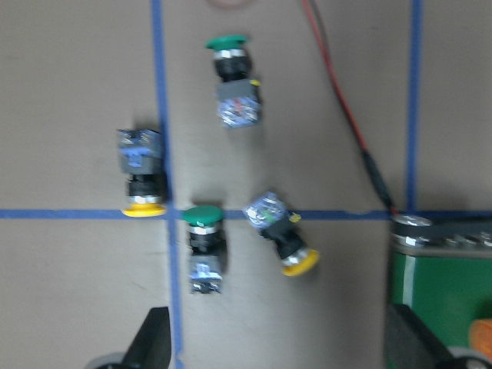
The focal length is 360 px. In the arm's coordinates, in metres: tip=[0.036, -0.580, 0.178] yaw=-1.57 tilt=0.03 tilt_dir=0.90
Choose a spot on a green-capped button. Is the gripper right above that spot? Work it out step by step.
Green-capped button: pixel (202, 215)
Where the gripper would land: (267, 230)
Gap right in the picture ≈ -0.060 m
Gap up in the picture ≈ 0.016 m
Picture right, in the arm's axes = (cos(yaw), sin(yaw)) = (cos(-1.57), sin(-1.57)) = (0.001, -1.000)
Picture up, in the arm's axes = (-sin(yaw), cos(yaw)) = (1.000, 0.001)
Move = gap right × picture right + gap up × picture up = -0.060 × (0.001, -1.000) + 0.016 × (1.000, 0.001) = (0.016, 0.060) m
New position = tip + move = (0.036, -0.580) + (0.016, 0.060) = (0.052, -0.520) m
Distance to move = √(0.016² + 0.060²) = 0.062 m
Lined up (within 0.02 m)? 0.062 ≥ 0.02, so no
